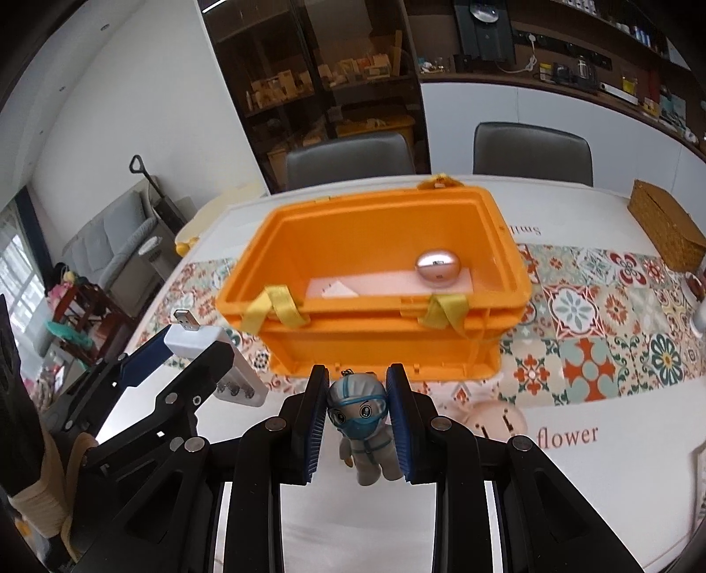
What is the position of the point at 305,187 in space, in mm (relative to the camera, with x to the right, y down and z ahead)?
(-155, -346, 750)

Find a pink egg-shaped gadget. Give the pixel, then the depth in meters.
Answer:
(439, 266), 0.350 meters

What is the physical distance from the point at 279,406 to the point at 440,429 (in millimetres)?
295

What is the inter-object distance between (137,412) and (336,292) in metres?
0.438

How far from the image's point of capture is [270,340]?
284 mm

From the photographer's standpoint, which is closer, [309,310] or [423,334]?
[309,310]

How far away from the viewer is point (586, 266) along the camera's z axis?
34.9 cm

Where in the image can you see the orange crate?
(375, 335)

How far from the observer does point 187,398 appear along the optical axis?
102 millimetres

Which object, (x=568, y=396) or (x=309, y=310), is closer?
(x=309, y=310)

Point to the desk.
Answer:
(625, 474)

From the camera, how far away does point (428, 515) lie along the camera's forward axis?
205 mm

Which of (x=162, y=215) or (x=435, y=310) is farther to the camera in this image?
(x=162, y=215)

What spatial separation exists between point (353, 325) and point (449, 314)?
0.281ft

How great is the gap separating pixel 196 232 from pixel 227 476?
65.24 inches

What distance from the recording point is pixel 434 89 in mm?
758

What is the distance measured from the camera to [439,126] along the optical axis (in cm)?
87.2

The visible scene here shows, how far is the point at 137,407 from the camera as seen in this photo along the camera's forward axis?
35.6cm

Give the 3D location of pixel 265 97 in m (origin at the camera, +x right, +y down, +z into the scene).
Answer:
(-0.450, -1.009, 0.991)

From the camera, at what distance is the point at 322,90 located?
91.4 cm
